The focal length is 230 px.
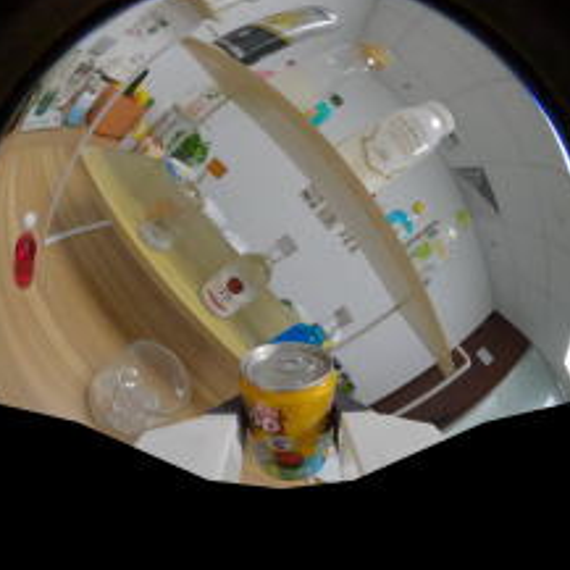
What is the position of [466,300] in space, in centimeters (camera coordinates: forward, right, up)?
(209.7, 217.2, -19.5)

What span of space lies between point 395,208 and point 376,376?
193.5 centimetres

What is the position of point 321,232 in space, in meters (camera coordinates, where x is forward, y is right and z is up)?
(1.952, 0.322, 0.458)

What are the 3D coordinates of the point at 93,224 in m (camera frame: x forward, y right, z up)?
(0.286, -0.339, 0.106)

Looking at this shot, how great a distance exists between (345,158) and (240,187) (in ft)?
6.232

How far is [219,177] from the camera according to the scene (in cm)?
17.0

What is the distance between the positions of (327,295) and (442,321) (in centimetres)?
148.9

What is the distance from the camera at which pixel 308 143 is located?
0.473ft

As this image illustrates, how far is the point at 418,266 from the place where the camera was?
0.179m

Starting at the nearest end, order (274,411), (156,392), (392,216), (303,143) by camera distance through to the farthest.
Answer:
(274,411), (303,143), (156,392), (392,216)

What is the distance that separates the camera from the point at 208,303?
200 mm

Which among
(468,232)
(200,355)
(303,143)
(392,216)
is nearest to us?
(303,143)

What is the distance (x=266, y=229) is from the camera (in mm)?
1966

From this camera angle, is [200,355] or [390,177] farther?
[200,355]

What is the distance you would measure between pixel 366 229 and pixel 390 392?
3.112m

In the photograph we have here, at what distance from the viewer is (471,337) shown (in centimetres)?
218.8

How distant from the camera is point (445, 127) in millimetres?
136

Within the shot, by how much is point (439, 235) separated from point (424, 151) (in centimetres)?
7.8

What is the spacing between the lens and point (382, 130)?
14.0 cm

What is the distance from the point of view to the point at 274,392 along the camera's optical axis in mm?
89

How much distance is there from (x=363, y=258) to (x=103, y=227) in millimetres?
2005

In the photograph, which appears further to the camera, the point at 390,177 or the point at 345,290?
the point at 345,290

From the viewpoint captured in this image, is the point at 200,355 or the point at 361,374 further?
the point at 361,374
